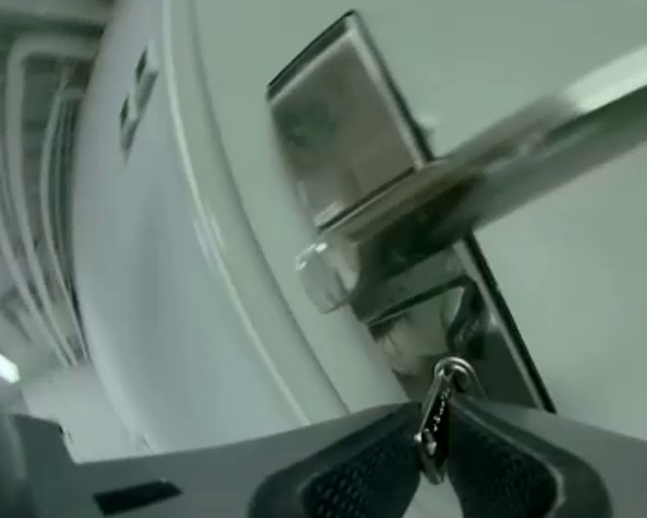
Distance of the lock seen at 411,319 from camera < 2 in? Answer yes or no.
no
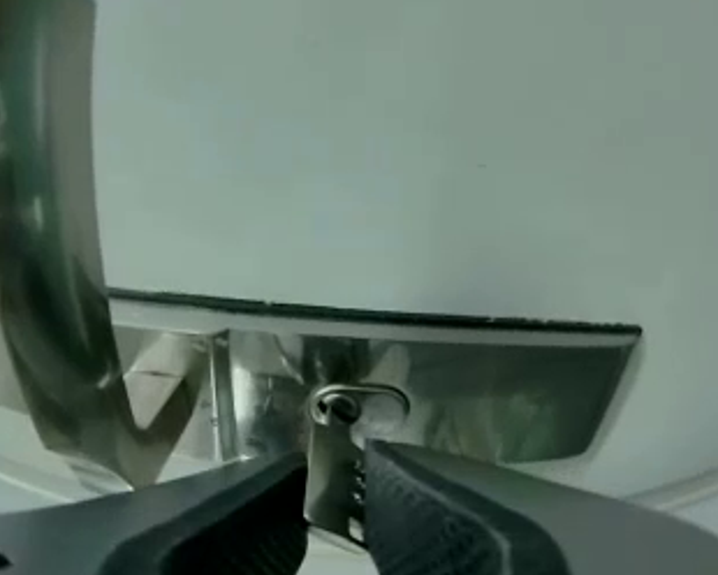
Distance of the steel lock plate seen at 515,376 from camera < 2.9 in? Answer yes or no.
no
